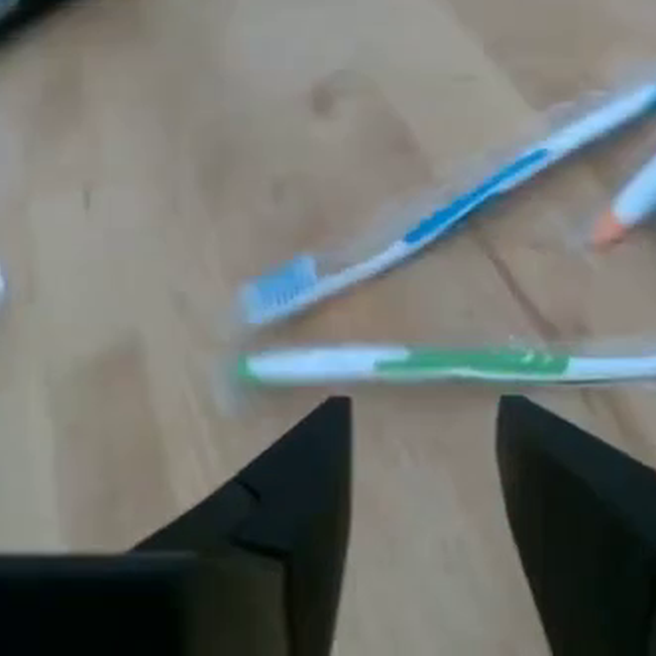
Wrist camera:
Q1. Along the gripper's pointing direction, how far is the fingertip plane from the green-and-white toothbrush near (516, 361), in centimetres?
A1. 8.6 cm

Q2. Does aligning the hand with the green-and-white toothbrush near (516, 361) involve moving right? Reply YES or NO.
A2. YES

